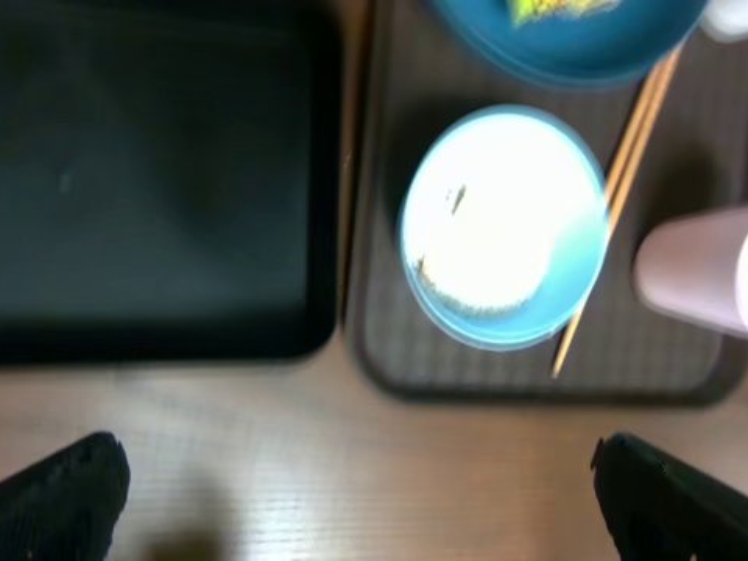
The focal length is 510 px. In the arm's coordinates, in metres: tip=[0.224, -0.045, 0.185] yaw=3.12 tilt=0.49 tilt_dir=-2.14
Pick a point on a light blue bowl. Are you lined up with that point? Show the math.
Light blue bowl: pixel (508, 332)
Going straight down, the gripper lands at: (263, 328)
Offset right in the image ~ 0.132 m
Offset up in the image ~ -0.001 m
Image right, in the arm's axes = (cos(yaw), sin(yaw)) = (cos(3.12), sin(3.12)) = (-1.000, 0.022)
Image up, in the arm's axes = (-sin(yaw), cos(yaw)) = (-0.022, -1.000)
Move = offset right * image right + offset up * image up = 0.132 * (-1.000, 0.022) + (-0.001) * (-0.022, -1.000) = (-0.132, 0.004) m
Goal = tip + move = (0.224, -0.045) + (-0.132, 0.004) = (0.092, -0.041) m
Length of the move = sqrt((-0.132)**2 + 0.004**2) = 0.132 m
Lined up (within 0.02 m)? 0.132 >= 0.02, so no
